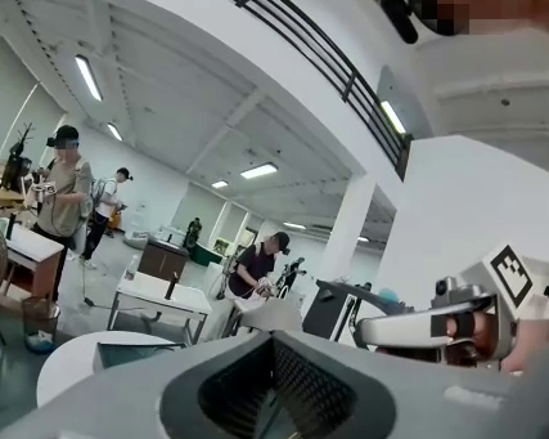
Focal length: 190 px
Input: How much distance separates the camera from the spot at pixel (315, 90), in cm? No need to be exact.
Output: 168
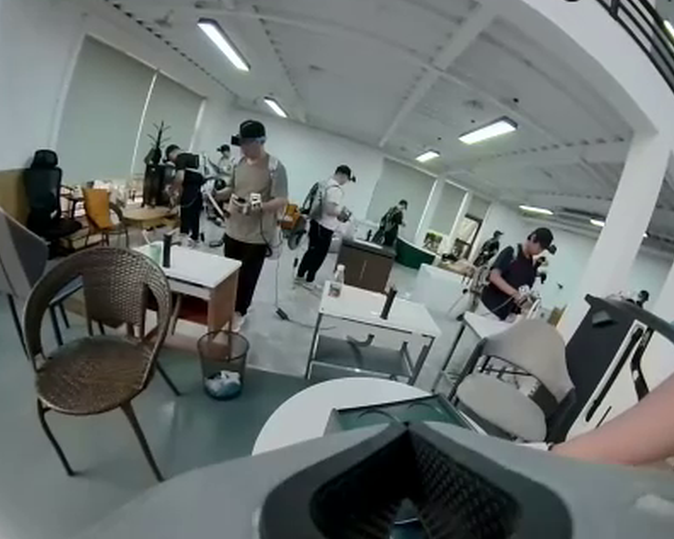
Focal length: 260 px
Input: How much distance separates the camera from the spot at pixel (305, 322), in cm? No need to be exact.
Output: 268
